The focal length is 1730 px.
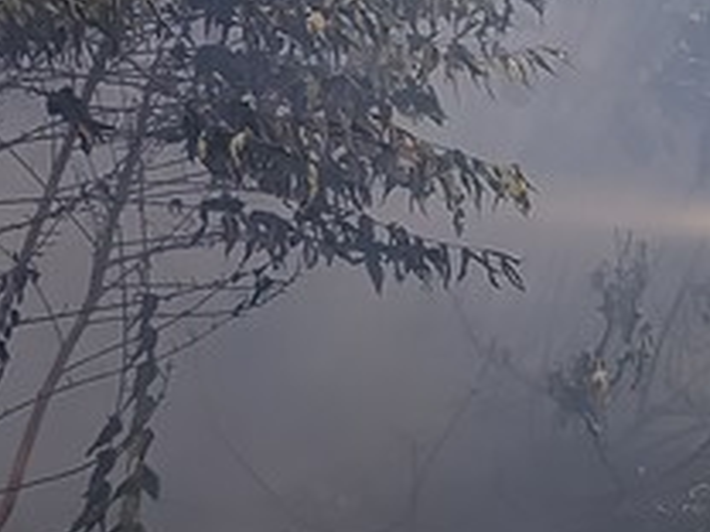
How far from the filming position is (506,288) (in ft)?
37.6

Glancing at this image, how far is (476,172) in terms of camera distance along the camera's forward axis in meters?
5.13

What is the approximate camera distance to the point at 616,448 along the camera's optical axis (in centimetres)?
1059

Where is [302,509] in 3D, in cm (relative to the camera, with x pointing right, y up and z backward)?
(-28, -133, -968)

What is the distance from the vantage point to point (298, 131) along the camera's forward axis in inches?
188

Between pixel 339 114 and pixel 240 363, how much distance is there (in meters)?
6.33

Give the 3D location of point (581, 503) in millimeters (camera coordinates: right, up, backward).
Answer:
(1284, -1333, -9823)

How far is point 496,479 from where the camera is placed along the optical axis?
10193 mm

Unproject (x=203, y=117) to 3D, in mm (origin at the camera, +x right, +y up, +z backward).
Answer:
(-414, 410, -4794)

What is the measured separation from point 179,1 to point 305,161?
650 millimetres

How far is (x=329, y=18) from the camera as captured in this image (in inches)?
195

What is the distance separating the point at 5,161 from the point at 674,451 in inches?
174

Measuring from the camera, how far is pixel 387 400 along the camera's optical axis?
11.1m

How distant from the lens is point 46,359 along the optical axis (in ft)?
36.5

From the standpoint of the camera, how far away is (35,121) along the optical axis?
9.78 meters

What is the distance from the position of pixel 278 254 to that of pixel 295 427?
568cm
